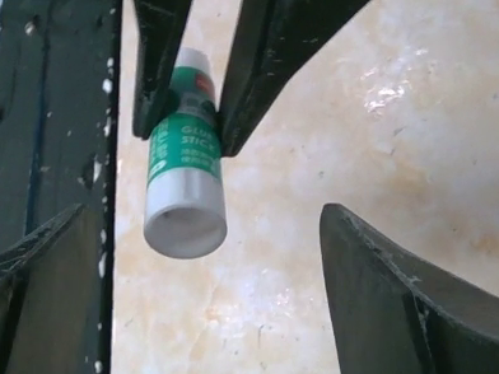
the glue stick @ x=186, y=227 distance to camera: 13cm.
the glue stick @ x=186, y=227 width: 2cm.
